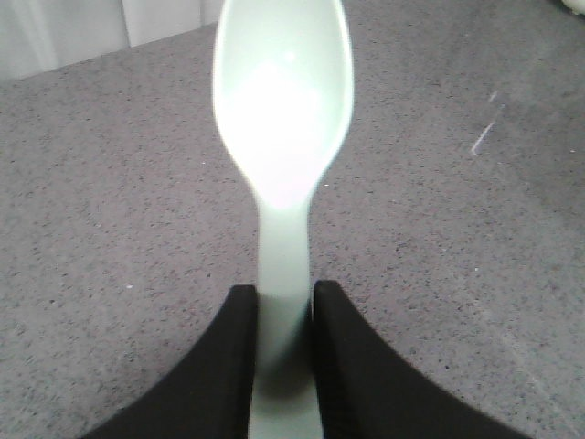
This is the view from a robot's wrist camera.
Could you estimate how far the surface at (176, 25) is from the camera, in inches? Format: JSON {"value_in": 23.1}
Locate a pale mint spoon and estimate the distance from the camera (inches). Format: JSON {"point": [283, 100], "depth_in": 6.0}
